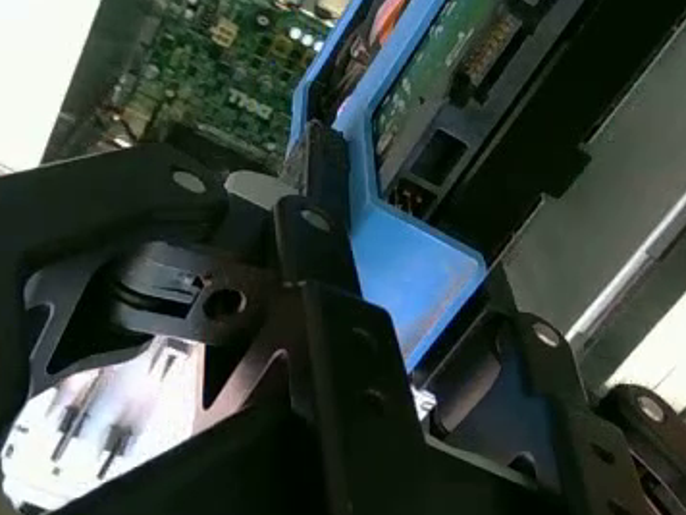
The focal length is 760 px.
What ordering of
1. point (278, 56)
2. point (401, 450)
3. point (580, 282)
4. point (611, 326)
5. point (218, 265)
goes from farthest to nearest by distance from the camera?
point (278, 56), point (580, 282), point (611, 326), point (218, 265), point (401, 450)

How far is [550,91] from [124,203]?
0.071 meters

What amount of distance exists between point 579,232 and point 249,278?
0.315 metres

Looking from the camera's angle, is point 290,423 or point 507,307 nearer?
point 290,423

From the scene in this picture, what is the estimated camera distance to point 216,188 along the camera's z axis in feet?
0.364

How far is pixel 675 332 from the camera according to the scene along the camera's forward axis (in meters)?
0.538

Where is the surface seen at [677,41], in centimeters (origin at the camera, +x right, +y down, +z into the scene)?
(17.8, -11.5, 40.5)

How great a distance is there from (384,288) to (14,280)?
0.069 meters

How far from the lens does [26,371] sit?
71mm

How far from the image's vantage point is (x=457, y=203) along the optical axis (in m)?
0.135

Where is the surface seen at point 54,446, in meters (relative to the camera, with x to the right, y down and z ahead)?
(-0.215, 0.141, 0.564)

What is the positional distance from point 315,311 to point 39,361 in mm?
34

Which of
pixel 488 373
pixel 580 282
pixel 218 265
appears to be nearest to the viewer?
pixel 218 265

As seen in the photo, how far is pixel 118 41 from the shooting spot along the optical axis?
14.44 inches

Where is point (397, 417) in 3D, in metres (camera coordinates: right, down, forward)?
(0.006, 0.017, 0.082)

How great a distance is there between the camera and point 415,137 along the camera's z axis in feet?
0.436

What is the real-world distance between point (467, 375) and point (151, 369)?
0.442 metres

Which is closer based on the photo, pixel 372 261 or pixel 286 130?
pixel 372 261

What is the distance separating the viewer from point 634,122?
407mm

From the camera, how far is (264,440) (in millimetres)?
80

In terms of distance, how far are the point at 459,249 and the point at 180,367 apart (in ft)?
1.415

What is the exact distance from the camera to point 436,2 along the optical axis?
14.7cm

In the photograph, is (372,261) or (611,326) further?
(611,326)
